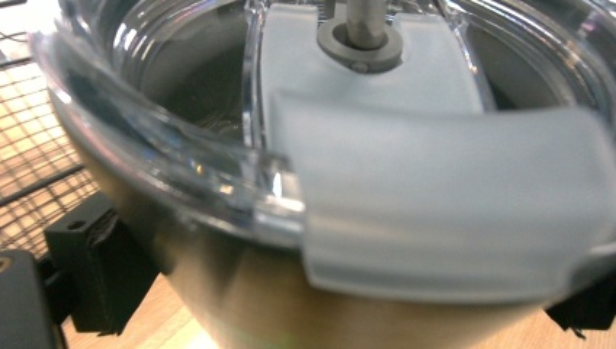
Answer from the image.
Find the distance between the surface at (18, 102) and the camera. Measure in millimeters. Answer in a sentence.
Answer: The surface at (18, 102) appears at a camera distance of 315 millimeters.
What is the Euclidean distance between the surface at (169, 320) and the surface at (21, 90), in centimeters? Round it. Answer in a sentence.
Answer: The 3D distance between the surface at (169, 320) and the surface at (21, 90) comes to 31 centimeters.
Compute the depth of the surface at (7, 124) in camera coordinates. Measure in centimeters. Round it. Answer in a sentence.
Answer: The surface at (7, 124) appears at a camera distance of 29 centimeters.
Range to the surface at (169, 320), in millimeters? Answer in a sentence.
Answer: The surface at (169, 320) appears at a camera distance of 194 millimeters.
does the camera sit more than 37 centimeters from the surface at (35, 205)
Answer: No
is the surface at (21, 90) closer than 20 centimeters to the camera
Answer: No
